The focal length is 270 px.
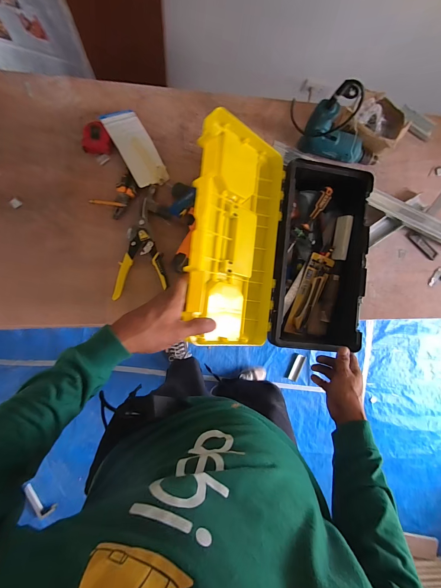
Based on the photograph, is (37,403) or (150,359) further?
(150,359)

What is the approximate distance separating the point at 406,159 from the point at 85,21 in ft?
3.341

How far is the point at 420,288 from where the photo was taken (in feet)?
2.531

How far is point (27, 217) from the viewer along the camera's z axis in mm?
628

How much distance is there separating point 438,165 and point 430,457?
148.1 centimetres

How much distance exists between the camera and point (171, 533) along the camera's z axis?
19.8 cm

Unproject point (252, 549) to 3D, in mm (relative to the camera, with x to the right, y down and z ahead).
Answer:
(25, 200, 214)

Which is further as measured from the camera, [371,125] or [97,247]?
[371,125]

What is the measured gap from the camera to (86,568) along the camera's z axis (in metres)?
0.168

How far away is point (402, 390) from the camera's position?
58.13 inches

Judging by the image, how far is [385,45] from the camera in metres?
1.473

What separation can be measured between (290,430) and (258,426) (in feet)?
1.193

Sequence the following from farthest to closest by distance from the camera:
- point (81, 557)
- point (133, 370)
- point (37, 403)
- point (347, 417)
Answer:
point (133, 370)
point (347, 417)
point (37, 403)
point (81, 557)

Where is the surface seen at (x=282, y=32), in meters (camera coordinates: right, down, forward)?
(0.394, -1.673, 1.753)

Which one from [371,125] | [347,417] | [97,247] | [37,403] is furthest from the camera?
[371,125]

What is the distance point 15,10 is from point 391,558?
4.924ft

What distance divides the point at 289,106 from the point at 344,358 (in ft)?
2.145

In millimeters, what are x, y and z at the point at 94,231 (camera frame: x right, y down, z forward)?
(-294, -146, 637)

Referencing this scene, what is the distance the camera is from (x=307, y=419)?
1.407 metres

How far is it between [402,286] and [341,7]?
1.759 metres

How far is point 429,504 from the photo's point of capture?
1.416 meters

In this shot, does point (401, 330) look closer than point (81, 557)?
No

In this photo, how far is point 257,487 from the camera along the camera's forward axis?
11.07 inches
